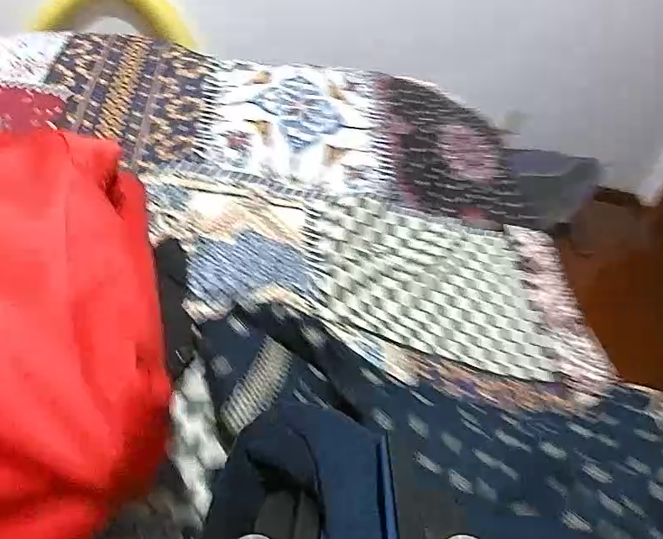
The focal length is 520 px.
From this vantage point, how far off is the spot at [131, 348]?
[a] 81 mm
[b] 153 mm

b

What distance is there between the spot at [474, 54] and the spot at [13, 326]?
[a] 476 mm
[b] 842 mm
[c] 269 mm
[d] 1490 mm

d

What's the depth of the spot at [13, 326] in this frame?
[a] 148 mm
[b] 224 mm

a

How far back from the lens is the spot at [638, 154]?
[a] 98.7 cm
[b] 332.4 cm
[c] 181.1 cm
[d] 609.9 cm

c

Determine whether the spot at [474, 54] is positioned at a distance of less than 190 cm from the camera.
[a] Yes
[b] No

a

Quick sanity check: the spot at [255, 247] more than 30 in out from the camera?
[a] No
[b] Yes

a

